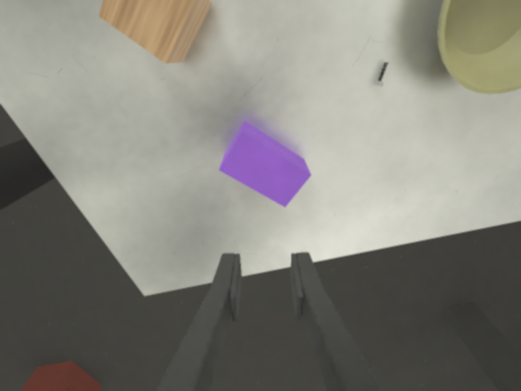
[request] How far sideways must you move the gripper to be aligned with the block at pixel (158, 23) in centimeters? Roughly is fine.
[reply] left: 7
[request] do i go right to grab the bolt at pixel (379, 80)? Reply YES or NO.
[reply] YES.
[request] Left or right of the gripper: the bowl at pixel (481, 44)?
[reply] right
[request] Do you need to move left to be aligned with the spot at (477, 68)? Reply YES or NO.
[reply] NO.
